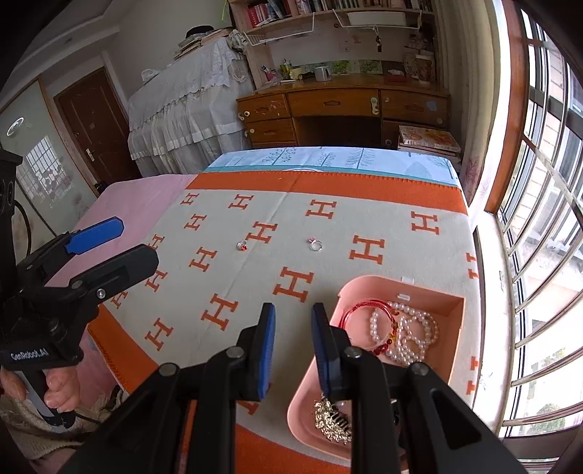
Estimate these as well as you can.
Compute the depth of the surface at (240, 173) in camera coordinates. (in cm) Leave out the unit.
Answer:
53.3
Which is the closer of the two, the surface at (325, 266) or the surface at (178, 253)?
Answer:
surface at (325, 266)
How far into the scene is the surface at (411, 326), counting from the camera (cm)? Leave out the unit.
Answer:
21.3
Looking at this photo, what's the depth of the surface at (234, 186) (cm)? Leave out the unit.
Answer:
49.5
